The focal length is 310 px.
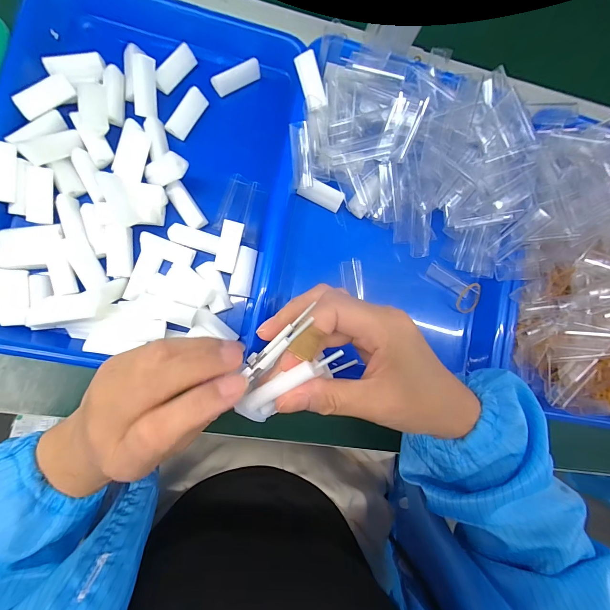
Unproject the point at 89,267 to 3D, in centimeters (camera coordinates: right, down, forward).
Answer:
(-18.5, -3.3, 26.3)

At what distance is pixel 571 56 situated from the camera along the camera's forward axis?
3.895 ft

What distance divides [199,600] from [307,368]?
161 mm

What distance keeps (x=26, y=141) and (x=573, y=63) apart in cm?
177.2

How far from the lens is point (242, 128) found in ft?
1.015

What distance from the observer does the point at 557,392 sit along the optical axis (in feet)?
1.071

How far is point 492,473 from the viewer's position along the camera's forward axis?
208 mm

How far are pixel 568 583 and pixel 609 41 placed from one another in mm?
1686

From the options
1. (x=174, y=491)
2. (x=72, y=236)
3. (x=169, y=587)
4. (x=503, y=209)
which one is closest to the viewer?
(x=169, y=587)

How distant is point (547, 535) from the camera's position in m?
0.209

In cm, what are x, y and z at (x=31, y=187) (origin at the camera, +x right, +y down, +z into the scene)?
(-22.8, -9.8, 25.6)

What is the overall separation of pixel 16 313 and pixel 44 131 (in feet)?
0.508

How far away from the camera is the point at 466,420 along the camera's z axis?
0.640ft

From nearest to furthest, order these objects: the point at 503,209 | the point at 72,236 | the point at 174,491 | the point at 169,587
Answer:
the point at 169,587 → the point at 72,236 → the point at 503,209 → the point at 174,491

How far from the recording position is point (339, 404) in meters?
0.175

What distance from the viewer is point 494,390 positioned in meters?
0.209

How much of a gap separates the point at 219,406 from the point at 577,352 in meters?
0.352

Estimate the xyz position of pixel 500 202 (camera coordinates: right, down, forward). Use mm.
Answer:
(187, -98, 293)

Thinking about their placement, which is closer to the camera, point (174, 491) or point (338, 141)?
point (338, 141)

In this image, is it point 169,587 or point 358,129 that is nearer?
point 169,587

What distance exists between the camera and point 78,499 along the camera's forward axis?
8.22 inches

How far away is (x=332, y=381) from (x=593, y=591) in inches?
8.70
